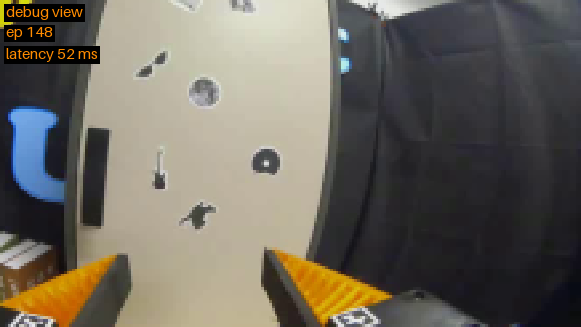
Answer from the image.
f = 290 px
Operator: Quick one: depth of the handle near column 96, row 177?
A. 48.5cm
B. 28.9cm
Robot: B
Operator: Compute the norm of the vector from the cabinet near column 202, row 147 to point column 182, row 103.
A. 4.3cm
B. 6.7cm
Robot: B
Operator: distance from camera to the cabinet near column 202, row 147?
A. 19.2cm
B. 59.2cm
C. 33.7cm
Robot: C
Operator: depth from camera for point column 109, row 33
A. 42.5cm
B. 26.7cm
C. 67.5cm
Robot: B
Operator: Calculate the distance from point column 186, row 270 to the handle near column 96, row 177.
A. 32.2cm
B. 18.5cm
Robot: B
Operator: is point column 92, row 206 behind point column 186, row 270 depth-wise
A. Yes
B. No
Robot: B
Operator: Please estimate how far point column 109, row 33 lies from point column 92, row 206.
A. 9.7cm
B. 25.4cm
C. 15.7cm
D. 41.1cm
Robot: B
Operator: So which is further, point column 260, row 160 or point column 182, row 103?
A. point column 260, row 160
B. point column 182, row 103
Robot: A
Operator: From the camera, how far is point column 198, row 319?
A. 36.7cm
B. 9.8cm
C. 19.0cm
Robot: A
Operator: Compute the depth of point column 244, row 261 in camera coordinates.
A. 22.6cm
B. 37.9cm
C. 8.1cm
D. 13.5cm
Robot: B
